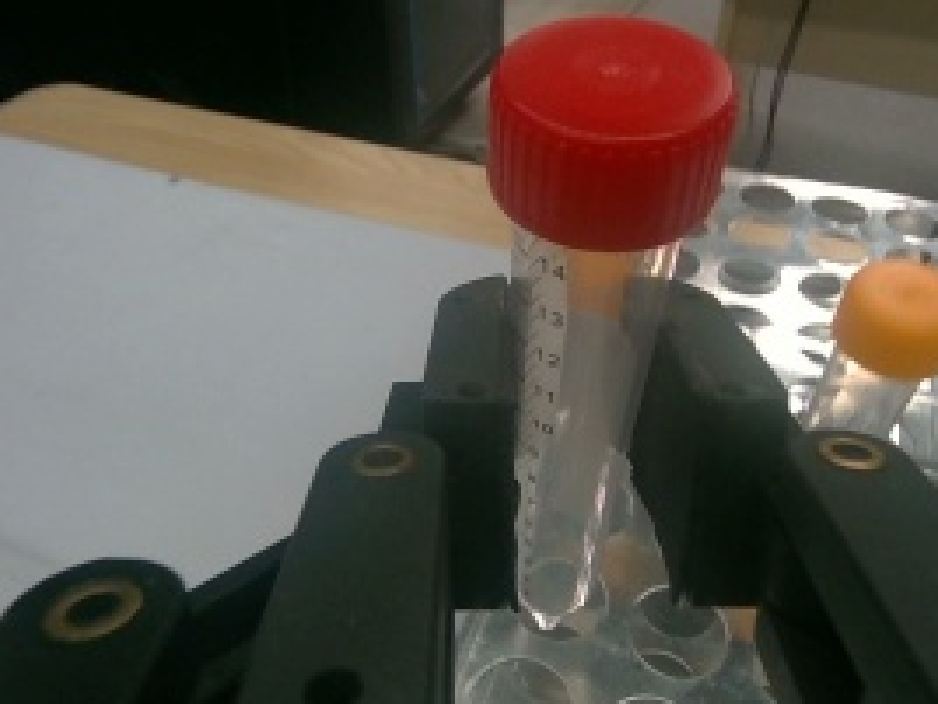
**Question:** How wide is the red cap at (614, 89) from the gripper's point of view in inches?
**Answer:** About 0.8 in.

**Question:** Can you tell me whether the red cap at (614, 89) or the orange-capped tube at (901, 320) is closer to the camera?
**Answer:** The red cap.

